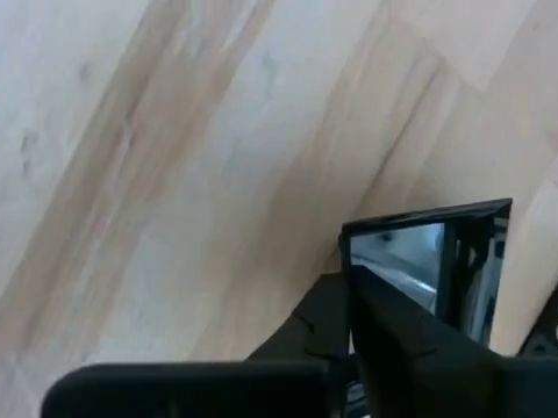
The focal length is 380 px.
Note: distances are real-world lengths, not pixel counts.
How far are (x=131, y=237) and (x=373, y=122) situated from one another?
0.07 metres

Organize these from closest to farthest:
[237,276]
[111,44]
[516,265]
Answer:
[111,44], [237,276], [516,265]

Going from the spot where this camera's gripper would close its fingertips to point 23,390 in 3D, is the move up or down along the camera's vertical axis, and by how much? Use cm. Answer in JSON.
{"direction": "down", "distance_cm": 2.0}

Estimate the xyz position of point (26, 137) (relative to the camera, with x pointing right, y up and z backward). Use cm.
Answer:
(-4.8, 1.4, -7.5)

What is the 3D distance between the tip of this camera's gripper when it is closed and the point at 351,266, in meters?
0.009

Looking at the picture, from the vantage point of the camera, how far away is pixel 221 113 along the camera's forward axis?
85 mm

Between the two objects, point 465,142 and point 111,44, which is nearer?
point 111,44

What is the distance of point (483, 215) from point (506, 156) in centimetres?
2.6

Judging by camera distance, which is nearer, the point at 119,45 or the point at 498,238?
the point at 119,45

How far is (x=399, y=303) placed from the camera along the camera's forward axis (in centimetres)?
7.7

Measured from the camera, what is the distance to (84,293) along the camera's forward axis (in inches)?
3.33

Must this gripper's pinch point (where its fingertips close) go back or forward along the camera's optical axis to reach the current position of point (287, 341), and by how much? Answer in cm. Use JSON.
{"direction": "back", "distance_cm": 4.4}

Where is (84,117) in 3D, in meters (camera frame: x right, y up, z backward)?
(-0.038, 0.018, -0.077)

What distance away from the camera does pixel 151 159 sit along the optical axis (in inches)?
3.25

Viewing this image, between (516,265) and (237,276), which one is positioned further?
(516,265)

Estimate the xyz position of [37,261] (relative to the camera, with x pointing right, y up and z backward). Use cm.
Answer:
(-4.9, -1.1, -8.0)

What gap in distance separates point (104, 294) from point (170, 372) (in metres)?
0.06

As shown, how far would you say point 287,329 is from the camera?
0.224 ft

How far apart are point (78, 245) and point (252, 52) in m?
0.06

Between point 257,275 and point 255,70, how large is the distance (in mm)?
49

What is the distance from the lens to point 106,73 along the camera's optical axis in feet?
0.25

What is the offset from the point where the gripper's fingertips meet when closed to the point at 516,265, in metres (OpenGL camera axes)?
(0.067, 0.000, -0.021)

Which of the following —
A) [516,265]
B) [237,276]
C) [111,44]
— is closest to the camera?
[111,44]

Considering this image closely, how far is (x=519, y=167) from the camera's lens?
11.8 centimetres

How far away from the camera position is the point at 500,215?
0.337 feet

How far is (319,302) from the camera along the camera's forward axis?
0.08 m

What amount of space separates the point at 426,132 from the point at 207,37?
6.2 centimetres
